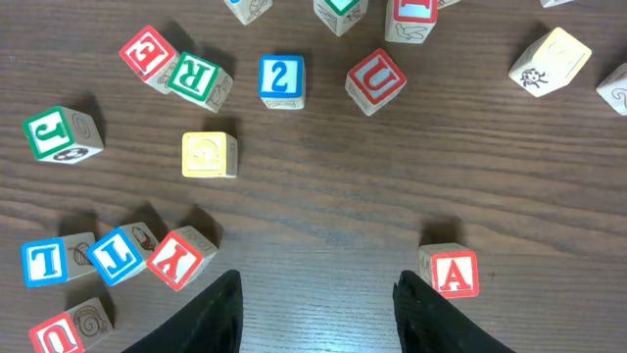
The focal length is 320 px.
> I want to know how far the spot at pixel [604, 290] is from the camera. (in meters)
Estimated at 0.235 m.
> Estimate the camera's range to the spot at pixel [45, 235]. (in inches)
Approximately 9.7 in.
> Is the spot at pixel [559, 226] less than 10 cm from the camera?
No.
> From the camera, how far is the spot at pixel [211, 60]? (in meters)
0.249 m or so.
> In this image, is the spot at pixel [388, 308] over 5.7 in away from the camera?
Yes.
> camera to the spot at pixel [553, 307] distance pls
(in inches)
Approximately 9.3 in.
